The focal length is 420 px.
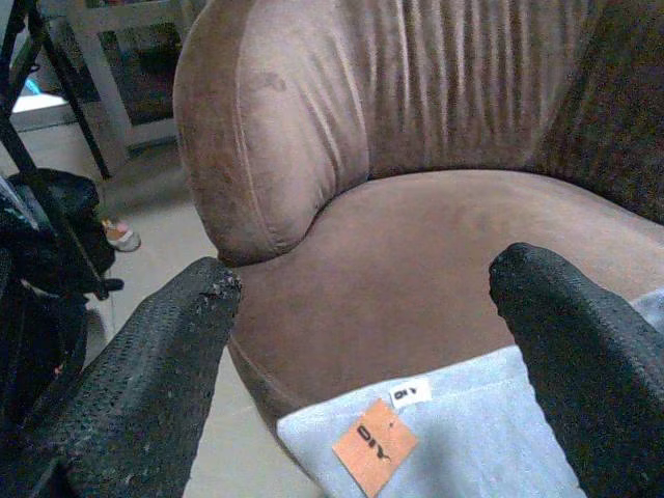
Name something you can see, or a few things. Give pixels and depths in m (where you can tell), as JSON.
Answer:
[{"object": "grey pillow", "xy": [497, 436]}, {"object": "orange tag", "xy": [376, 446], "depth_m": 0.271}, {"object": "small white label", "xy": [411, 394], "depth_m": 0.283}]

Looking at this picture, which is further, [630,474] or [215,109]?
[215,109]

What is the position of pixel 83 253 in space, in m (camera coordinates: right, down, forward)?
(-0.604, 0.010, 1.019)

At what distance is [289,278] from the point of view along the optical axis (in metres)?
0.60

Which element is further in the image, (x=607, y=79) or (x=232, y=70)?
(x=607, y=79)

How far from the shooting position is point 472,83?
733mm

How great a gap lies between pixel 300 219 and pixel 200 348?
0.56 m

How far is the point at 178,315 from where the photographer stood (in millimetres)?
74

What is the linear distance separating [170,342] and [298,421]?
25.3 cm

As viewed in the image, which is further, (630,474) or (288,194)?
(288,194)

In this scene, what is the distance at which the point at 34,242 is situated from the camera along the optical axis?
0.99m

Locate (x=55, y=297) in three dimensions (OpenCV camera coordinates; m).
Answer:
(-0.642, 0.110, 0.975)

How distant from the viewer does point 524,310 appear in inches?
3.63

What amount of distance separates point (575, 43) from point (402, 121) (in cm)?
30.9

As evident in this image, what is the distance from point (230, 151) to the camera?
523 mm

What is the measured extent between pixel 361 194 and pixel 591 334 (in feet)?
2.29

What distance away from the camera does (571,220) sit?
0.67 metres

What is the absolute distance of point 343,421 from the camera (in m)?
0.29
